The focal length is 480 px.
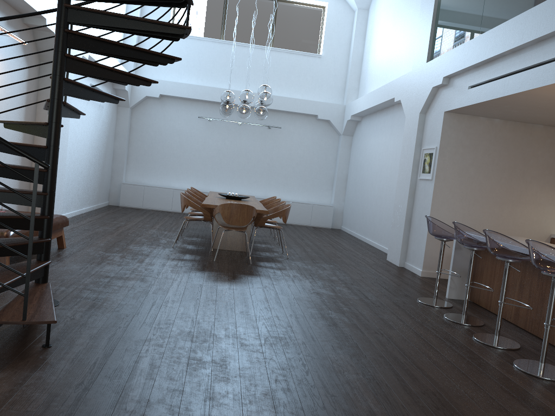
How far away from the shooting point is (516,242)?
4.10 meters

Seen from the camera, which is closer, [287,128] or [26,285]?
[26,285]

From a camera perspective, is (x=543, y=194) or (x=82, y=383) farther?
(x=543, y=194)

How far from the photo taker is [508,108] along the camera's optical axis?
20.8 feet

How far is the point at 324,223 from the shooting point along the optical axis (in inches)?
510

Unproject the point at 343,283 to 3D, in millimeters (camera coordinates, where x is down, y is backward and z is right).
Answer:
(967, -6191, 855)

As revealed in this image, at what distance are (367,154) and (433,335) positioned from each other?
24.8 feet

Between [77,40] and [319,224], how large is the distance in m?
9.65

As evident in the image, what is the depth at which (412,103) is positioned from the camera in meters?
8.18

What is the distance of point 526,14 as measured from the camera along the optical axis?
519cm

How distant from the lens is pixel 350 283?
6206mm

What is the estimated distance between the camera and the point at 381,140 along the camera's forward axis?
1057cm

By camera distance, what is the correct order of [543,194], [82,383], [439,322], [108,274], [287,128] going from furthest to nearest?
[287,128]
[543,194]
[108,274]
[439,322]
[82,383]

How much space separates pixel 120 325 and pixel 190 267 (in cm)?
238

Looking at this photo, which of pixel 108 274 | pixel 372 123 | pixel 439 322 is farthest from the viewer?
pixel 372 123

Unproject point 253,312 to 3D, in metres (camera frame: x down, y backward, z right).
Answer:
(0.96, -4.44, -0.22)

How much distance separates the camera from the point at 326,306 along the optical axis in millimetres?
4943

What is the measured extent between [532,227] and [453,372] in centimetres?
484

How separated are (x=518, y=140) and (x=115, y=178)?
30.8 ft

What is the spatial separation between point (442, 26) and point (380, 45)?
4.12 meters

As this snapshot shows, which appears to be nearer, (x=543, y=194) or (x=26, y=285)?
(x=26, y=285)

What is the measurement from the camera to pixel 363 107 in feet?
36.5

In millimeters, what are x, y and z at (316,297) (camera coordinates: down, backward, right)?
(981, -5287, 432)
